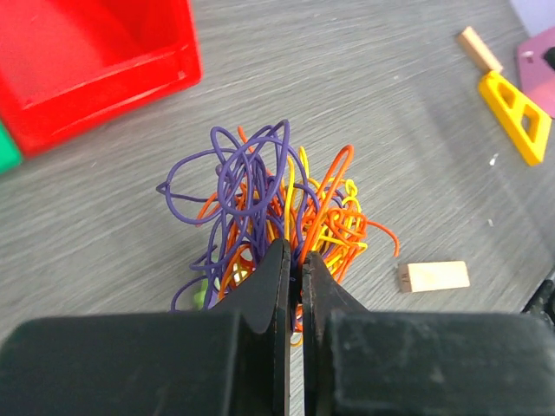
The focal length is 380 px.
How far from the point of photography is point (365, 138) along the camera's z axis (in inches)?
14.10

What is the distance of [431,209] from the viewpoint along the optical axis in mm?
370

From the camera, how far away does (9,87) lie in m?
0.19

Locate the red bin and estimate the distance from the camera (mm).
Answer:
(68,61), 257 mm

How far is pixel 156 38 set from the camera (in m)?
0.26

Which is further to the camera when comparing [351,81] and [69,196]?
[351,81]

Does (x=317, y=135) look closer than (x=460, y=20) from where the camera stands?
Yes

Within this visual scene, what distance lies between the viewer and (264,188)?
0.15 metres

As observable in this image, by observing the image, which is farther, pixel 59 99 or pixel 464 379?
pixel 59 99

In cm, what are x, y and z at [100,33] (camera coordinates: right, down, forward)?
(-12.4, -12.3, 27.2)

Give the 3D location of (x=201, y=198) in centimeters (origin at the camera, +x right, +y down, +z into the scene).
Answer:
(-5.3, -0.6, 26.8)

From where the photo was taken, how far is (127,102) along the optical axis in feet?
0.77

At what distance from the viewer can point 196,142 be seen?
0.28 m

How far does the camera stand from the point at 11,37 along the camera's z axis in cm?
24.7

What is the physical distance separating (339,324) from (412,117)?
1.319 ft

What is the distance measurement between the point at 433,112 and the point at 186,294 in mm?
335

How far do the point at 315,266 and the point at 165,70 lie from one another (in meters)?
0.19

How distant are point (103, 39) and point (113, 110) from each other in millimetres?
78
